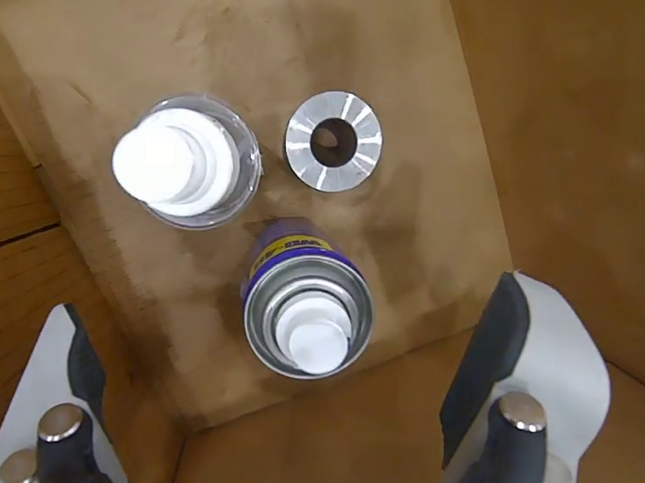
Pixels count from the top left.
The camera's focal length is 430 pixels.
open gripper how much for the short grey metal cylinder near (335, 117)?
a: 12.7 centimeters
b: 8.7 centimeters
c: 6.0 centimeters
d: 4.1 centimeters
d

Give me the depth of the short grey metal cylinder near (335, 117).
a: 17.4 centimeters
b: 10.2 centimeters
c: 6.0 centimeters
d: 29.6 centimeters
a

